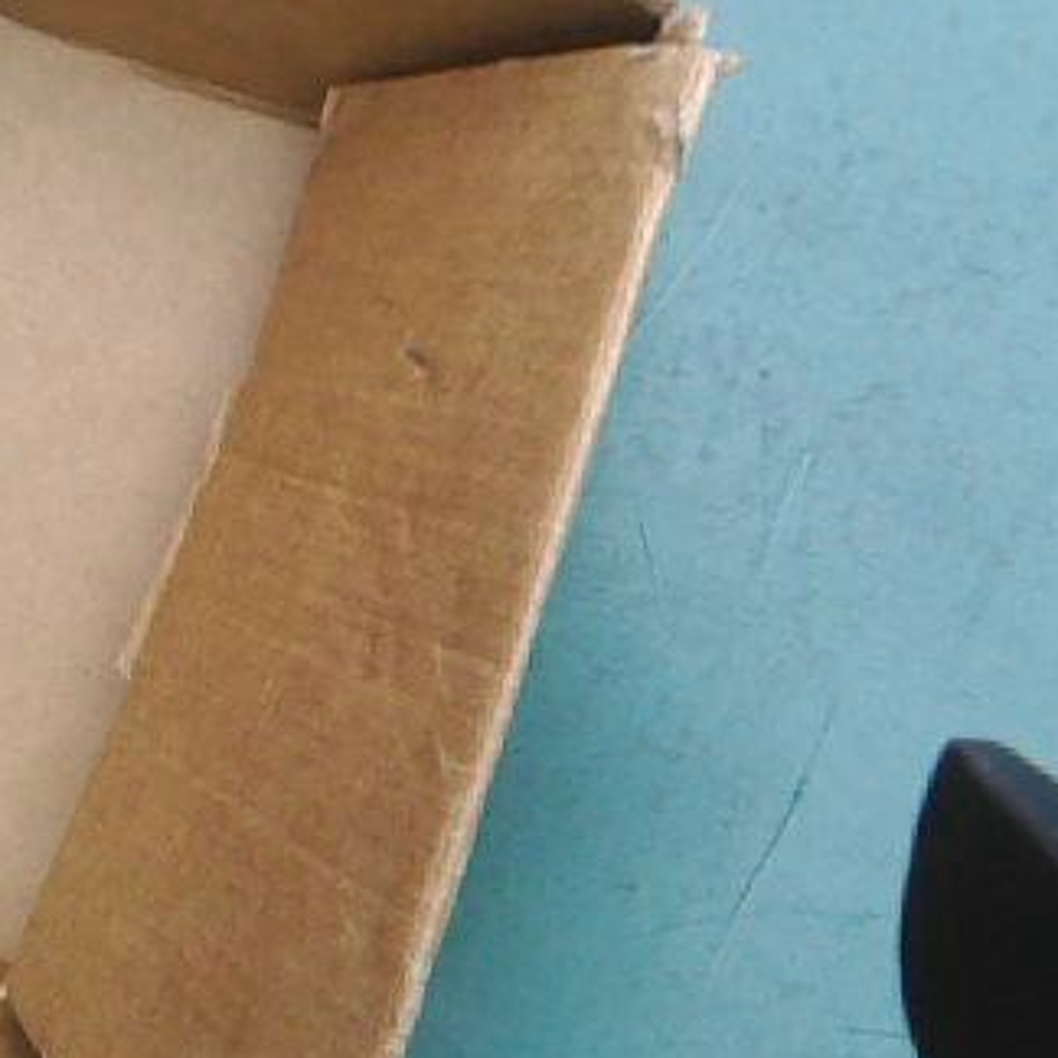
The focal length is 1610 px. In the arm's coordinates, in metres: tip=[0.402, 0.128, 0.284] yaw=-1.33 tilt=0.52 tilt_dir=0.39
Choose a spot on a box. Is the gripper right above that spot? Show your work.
Box: at (21, 315)
Spot straight below the gripper: (444, 775)
Gap right in the picture ~ -0.092 m
Gap up in the picture ~ 0.082 m
Picture right, in the arm's axes = (cos(yaw), sin(yaw)) = (cos(-1.33), sin(-1.33)) = (0.238, -0.971)
Picture up, in the arm's axes = (-sin(yaw), cos(yaw)) = (0.971, 0.238)
Move = gap right * picture right + gap up * picture up = -0.092 * (0.238, -0.971) + 0.082 * (0.971, 0.238) = (0.058, 0.109) m
Goal = tip + move = (0.402, 0.128) + (0.058, 0.109) = (0.460, 0.237) m
Length of the move = sqrt(0.058**2 + 0.109**2) = 0.123 m
Lined up (within 0.02 m)? 0.123 >= 0.02, so no
